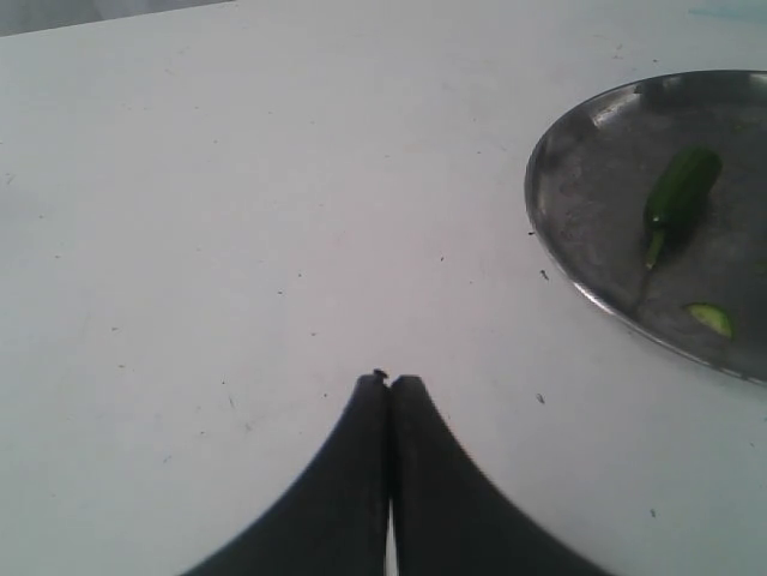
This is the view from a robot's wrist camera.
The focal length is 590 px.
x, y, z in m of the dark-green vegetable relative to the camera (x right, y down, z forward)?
[0.156, -0.036, 0.312]
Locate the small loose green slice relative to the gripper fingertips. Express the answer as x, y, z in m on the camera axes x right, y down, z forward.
[0.147, -0.005, 0.150]
